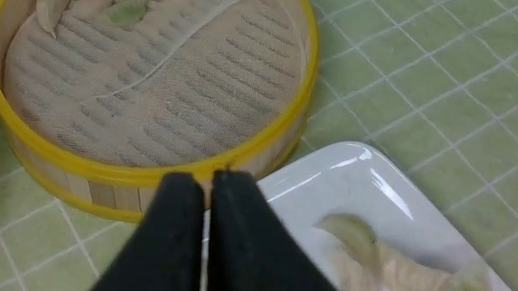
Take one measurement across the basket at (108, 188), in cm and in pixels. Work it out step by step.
Physical size ≈ 25.1 cm
Opposite edges: (1, 116), (309, 4)
Size in pixels = √((309 - 1)² + (116 - 4)²) = 328 px
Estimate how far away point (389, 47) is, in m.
0.659
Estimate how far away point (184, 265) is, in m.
0.087
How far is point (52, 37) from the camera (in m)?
0.623
